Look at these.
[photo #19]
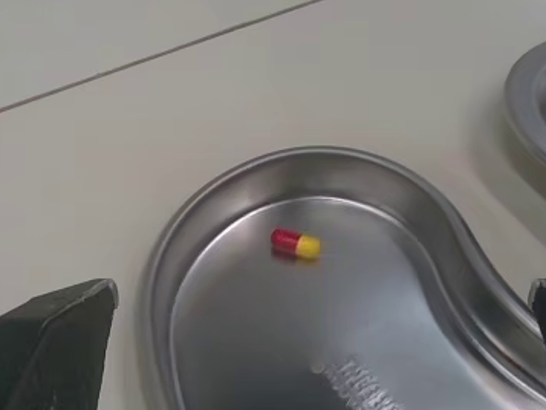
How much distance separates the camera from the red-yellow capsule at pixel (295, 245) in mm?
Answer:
216 millimeters.
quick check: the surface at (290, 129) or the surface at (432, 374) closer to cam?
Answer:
The surface at (432, 374).
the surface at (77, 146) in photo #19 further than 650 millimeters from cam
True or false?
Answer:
False.
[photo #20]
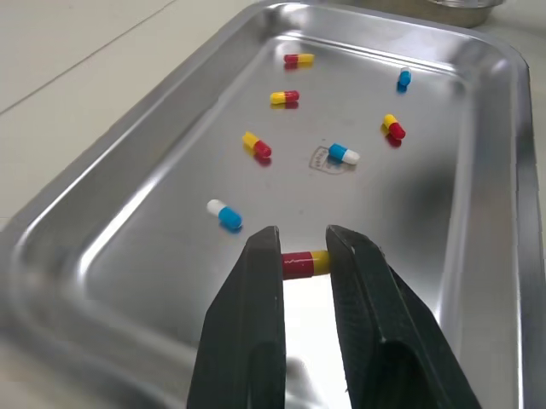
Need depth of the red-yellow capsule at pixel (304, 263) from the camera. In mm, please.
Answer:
94 millimeters.
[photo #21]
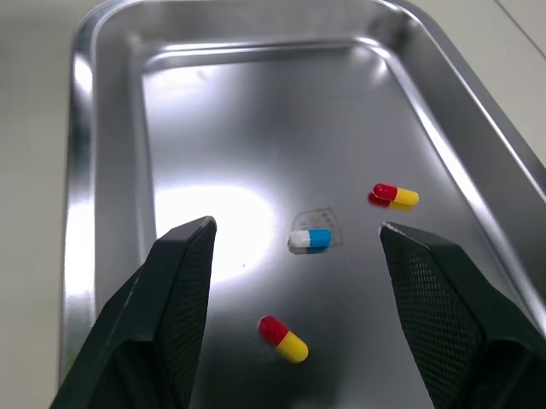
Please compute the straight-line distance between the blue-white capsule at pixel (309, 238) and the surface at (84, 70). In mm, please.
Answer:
133 millimeters.
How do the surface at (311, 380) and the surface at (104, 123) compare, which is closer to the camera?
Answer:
The surface at (311, 380).
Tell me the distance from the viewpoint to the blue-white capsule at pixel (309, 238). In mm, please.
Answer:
152 millimeters.
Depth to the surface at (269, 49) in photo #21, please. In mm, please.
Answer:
214 millimeters.
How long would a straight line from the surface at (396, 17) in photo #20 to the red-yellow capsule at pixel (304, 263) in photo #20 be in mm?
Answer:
249 millimeters.
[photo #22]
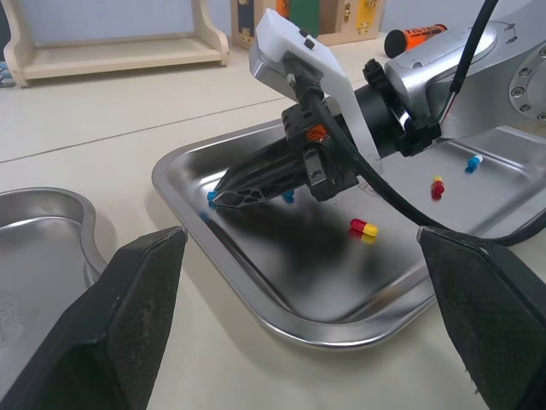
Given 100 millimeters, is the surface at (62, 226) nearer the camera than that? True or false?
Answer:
False.
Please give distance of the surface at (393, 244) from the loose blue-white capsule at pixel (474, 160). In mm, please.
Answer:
141 millimeters.
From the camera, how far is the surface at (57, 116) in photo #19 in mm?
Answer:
274 millimeters.
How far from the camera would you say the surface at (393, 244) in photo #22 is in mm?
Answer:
216 millimeters.
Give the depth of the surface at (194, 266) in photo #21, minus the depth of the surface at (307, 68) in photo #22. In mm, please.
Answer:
-82 millimeters.
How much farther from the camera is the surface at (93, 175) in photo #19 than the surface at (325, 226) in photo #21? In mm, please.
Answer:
88 millimeters.
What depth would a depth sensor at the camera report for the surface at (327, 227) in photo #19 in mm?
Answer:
223 millimeters.
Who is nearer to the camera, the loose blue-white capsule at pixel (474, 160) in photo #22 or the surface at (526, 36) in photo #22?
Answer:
The surface at (526, 36) in photo #22.
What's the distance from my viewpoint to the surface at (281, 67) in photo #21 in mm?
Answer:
212 millimeters.
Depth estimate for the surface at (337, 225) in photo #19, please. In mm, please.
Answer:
224 millimeters.
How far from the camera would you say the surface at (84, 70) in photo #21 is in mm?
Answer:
157 millimeters.
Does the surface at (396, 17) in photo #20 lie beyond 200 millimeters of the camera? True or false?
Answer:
True.
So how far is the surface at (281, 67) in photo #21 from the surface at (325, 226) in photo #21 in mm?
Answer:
112 millimeters.
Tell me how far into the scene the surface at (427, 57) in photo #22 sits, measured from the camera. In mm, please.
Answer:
181 millimeters.
